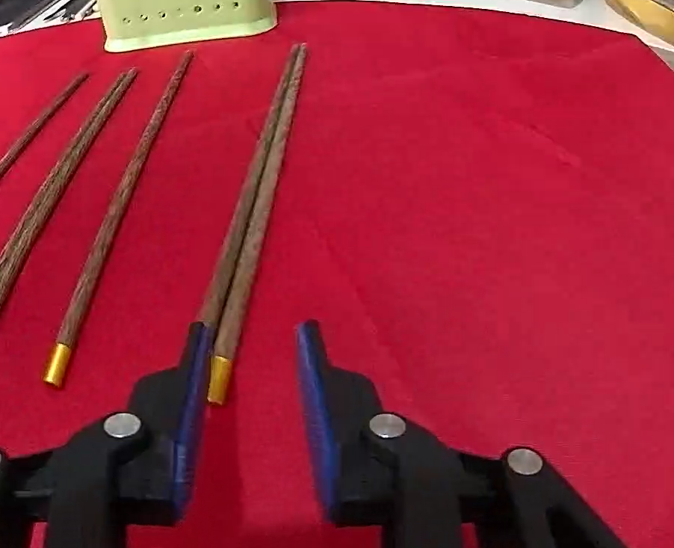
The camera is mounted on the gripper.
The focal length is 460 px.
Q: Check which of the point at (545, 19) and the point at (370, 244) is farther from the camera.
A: The point at (545, 19)
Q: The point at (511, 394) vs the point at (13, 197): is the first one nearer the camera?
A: Yes
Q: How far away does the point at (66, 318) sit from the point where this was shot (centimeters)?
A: 15.0 cm
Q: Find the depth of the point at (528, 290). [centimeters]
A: 17.2 cm
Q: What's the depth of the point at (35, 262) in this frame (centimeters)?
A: 17.1 cm
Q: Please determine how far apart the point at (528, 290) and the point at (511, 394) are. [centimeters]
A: 4.5 cm
